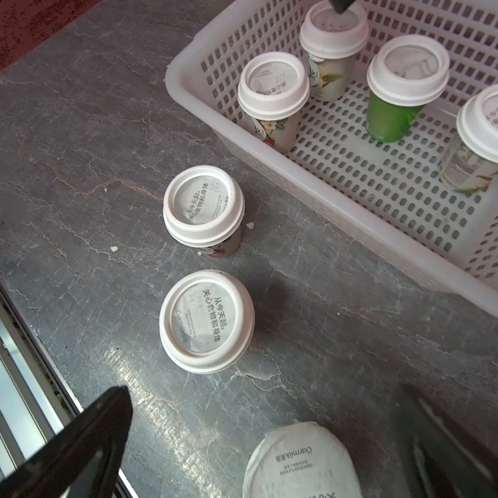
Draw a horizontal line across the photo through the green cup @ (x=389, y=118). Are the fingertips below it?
Yes
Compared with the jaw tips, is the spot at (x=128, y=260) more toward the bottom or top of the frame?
Top
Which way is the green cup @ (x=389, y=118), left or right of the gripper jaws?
Right
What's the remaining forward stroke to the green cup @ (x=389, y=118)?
252mm
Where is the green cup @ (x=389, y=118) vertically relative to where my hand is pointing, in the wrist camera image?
Up 67mm
